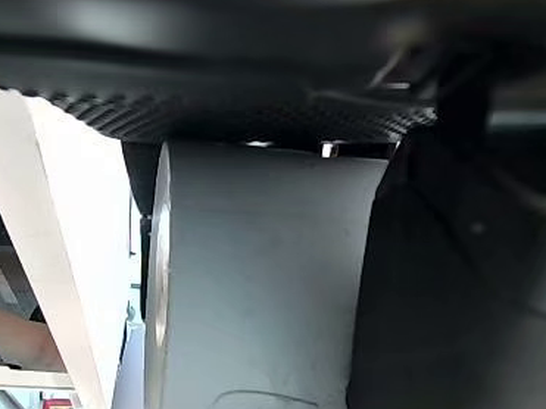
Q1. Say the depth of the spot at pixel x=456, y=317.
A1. Approximately 5 centimeters.

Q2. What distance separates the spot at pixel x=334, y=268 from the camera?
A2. Approximately 8 centimeters.

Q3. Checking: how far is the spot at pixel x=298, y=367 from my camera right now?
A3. Approximately 8 centimeters.

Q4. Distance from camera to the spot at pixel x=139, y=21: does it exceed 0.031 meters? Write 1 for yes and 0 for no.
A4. 1

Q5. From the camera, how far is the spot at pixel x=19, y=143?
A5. Approximately 27 centimeters.

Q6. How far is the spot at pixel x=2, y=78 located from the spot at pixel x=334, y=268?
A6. Approximately 6 centimeters.

